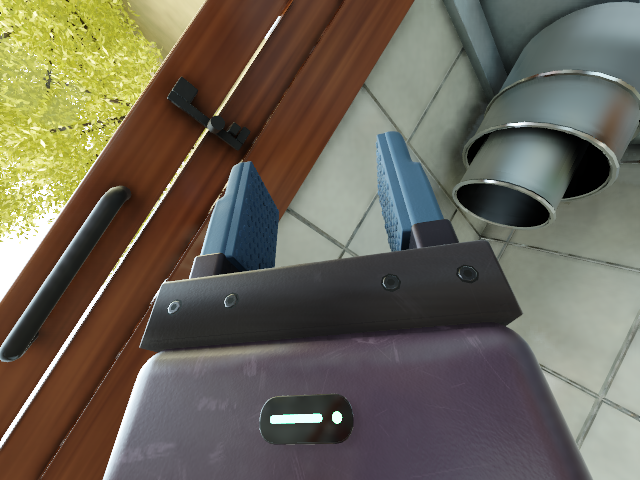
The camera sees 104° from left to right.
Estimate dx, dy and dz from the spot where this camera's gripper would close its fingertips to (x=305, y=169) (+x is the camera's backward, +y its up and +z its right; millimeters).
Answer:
(-189, 58, -18)

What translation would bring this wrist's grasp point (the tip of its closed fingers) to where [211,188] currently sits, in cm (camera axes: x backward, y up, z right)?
(-15.0, 2.6, -12.0)

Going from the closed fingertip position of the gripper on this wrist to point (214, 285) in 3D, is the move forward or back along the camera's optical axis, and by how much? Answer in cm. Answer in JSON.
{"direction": "back", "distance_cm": 5.4}

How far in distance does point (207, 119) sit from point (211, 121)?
0.026m

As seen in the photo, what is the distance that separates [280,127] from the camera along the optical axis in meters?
0.290

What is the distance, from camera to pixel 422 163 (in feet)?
1.471

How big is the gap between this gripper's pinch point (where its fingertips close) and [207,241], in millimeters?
63

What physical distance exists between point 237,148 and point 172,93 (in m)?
0.068

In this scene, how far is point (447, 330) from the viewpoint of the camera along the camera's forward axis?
55 mm

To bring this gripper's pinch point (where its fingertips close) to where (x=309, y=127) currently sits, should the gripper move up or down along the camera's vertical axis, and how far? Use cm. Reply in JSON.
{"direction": "up", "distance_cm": 10.6}

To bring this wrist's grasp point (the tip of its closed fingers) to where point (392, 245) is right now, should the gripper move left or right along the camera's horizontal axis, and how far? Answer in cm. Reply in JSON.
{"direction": "right", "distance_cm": 3.0}

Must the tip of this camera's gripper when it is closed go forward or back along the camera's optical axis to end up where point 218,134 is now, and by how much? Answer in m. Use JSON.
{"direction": "forward", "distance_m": 0.120}

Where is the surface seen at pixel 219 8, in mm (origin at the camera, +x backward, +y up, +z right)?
(-240, 221, -96)

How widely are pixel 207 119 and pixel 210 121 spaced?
2.5 cm

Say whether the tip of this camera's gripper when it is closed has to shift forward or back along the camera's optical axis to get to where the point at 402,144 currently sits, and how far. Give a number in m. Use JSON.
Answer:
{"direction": "back", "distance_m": 0.028}

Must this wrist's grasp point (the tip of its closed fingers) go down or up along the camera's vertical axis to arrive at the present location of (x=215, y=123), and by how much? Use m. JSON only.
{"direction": "up", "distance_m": 0.072}

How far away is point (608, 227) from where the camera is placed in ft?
1.443

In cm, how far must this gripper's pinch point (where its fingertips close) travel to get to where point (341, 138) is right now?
25.4

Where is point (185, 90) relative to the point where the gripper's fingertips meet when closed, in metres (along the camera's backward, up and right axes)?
(-0.099, 0.103, -0.121)

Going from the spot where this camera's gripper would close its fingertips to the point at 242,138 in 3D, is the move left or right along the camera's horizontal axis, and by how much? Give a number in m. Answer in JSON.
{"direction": "left", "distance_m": 0.080}
